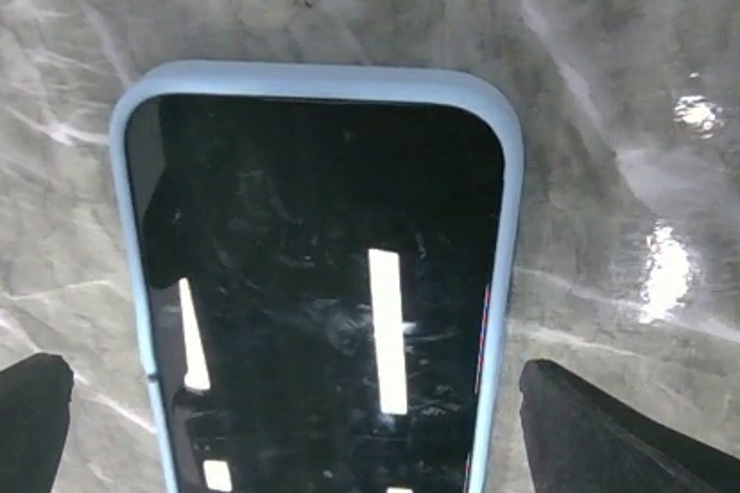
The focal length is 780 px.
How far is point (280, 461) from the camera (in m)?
0.182
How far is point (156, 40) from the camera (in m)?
0.145
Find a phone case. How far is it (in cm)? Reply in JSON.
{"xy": [318, 79], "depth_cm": 13.3}
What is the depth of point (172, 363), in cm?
17.2
